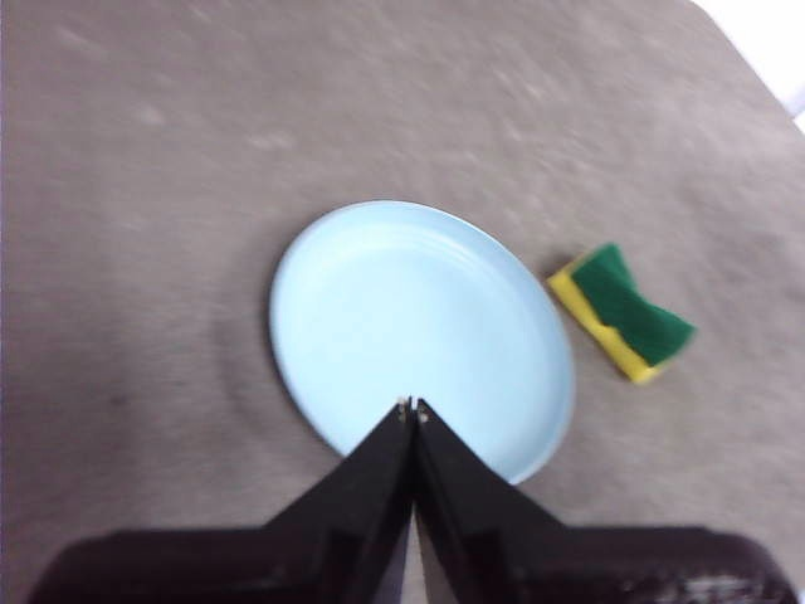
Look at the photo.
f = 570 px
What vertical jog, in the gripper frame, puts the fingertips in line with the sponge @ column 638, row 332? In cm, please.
Shift 10.2 centimetres down.
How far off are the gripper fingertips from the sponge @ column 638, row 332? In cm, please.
34.9 centimetres, roughly.
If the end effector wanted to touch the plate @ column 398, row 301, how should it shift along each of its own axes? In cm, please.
Shift 0.9 centimetres left, 5.9 centimetres down and 23.9 centimetres forward.
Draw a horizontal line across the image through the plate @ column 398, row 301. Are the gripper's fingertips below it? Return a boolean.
True.
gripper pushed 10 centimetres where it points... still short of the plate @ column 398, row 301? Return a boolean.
true
